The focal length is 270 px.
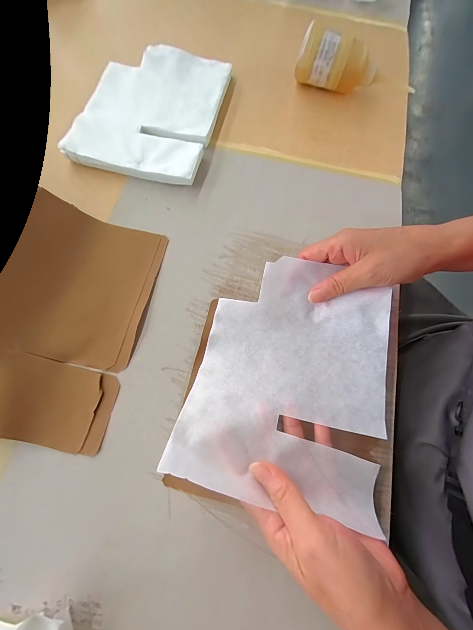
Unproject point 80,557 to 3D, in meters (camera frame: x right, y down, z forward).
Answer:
(-0.130, 0.202, 0.220)

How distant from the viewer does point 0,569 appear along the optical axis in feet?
0.711

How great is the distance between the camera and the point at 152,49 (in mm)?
390

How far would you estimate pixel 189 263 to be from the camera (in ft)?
1.032

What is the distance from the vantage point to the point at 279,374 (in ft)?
0.835

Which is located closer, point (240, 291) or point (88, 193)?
point (240, 291)

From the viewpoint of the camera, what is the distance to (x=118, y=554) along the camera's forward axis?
0.222m

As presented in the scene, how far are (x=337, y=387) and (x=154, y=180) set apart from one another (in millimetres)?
327

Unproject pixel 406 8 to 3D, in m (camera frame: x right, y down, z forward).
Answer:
(0.337, -0.607, 0.528)

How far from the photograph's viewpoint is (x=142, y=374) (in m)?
0.272

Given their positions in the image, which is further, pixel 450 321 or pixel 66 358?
pixel 450 321

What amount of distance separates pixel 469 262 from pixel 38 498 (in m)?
0.448

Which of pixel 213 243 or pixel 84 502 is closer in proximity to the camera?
pixel 84 502

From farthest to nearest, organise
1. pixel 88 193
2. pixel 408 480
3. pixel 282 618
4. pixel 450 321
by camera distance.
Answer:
pixel 450 321
pixel 88 193
pixel 408 480
pixel 282 618

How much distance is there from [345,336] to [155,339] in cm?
19.6

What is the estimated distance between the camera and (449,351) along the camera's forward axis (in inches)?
11.37

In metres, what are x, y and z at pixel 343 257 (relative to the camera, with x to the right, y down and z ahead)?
(0.104, -0.056, 0.257)

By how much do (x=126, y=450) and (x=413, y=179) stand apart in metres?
1.643

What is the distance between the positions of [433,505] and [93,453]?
31.2 centimetres

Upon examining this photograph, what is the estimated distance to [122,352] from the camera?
277mm

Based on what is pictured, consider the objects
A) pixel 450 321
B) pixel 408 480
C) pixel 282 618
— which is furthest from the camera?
pixel 450 321

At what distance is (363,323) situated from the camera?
0.255 metres

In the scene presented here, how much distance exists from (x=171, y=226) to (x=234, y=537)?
32.8cm
